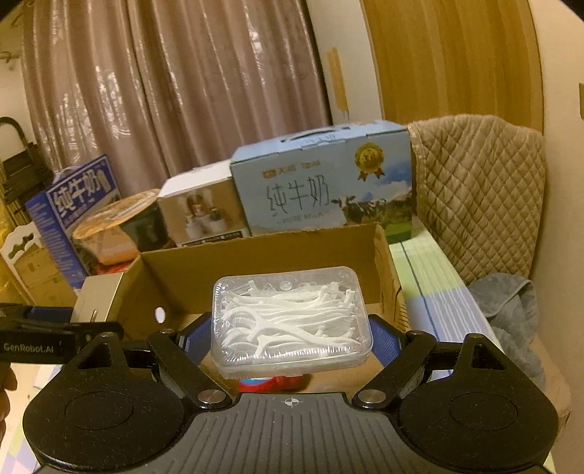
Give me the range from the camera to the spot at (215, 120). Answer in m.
The depth is 1.241 m.
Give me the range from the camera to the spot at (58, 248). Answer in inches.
Close to 15.9 in.
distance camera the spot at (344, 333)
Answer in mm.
About 114 mm from the camera.
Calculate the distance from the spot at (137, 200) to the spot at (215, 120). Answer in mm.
I'd say 1012 mm.
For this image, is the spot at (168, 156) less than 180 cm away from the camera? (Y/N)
Y
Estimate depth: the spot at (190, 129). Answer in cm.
Around 119.1 cm.
